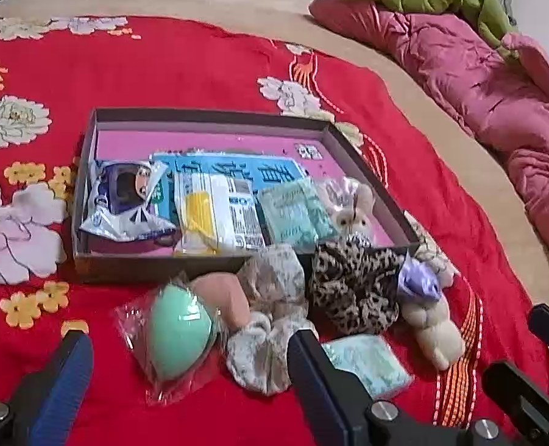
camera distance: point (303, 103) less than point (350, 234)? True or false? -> False.
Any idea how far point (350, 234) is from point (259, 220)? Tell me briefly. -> 8.1 cm
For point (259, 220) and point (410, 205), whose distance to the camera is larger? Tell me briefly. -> point (410, 205)
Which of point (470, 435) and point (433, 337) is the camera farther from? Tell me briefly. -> Probably point (433, 337).
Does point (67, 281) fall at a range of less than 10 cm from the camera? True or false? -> False.
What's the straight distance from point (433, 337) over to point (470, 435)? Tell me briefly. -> I get 23.5 cm.
